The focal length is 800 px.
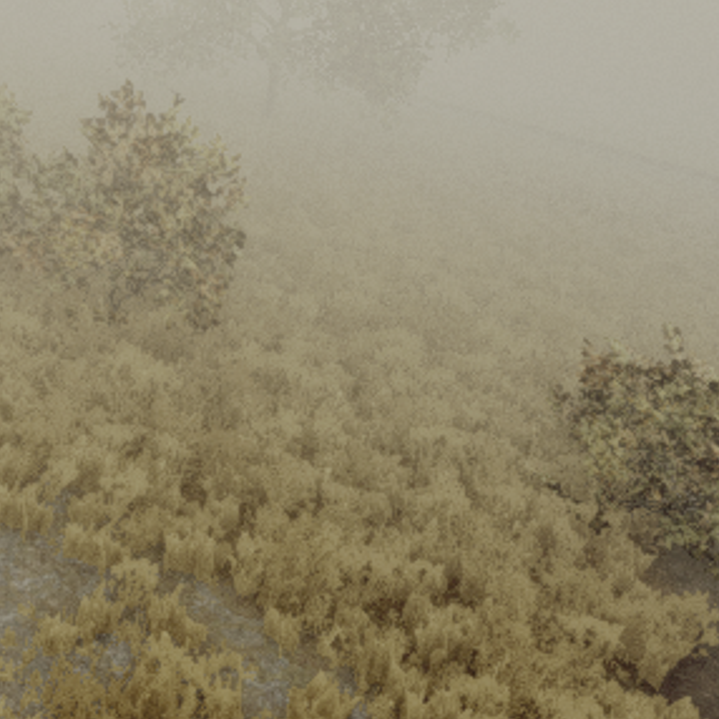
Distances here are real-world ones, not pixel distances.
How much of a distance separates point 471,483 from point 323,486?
183cm

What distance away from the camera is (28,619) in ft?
19.6

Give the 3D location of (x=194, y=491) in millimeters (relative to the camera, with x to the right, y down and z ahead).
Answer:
(-1674, 1260, 8192)

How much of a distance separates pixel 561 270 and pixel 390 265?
486 centimetres

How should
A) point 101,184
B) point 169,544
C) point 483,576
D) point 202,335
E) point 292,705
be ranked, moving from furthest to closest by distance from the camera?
point 202,335
point 101,184
point 483,576
point 169,544
point 292,705

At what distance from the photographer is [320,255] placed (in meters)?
15.3

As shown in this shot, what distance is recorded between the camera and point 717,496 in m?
8.65

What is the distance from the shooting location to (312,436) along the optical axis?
9.48 meters

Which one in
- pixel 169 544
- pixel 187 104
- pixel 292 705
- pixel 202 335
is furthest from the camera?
pixel 187 104

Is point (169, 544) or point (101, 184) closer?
point (169, 544)

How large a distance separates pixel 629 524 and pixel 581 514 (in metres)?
0.93

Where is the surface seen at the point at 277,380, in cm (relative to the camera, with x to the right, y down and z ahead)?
(-109, 22, 1045)

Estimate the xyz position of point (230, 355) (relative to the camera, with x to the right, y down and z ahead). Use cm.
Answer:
(-163, -9, 992)

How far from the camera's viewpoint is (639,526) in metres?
9.73

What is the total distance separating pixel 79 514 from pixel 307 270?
25.7ft

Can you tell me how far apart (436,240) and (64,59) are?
67.6 ft

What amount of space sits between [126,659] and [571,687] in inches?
134

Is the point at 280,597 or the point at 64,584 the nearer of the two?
the point at 64,584

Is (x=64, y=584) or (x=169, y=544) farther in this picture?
(x=169, y=544)

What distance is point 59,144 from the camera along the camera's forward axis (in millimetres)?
17450

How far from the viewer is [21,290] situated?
10.0 meters

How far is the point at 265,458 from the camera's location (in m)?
8.71

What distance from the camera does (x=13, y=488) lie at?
665 cm
